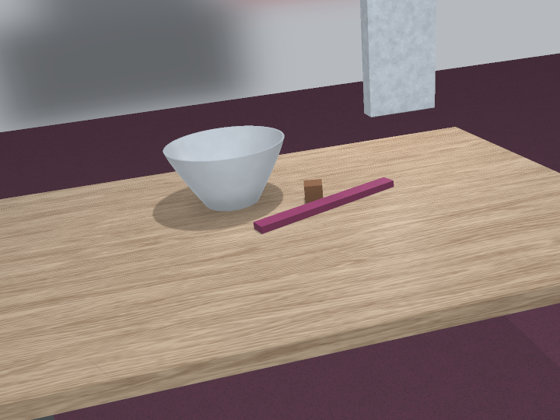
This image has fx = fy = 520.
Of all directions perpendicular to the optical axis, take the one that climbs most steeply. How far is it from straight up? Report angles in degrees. 23
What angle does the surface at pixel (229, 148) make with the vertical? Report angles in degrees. 27
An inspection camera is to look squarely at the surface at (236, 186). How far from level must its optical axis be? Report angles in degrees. 28
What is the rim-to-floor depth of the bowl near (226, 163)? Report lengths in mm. 110
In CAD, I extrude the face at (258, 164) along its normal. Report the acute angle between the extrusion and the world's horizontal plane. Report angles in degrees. 25
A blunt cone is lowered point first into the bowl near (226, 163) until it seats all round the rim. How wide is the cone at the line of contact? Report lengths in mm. 211
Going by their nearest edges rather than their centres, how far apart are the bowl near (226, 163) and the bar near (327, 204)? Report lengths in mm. 70
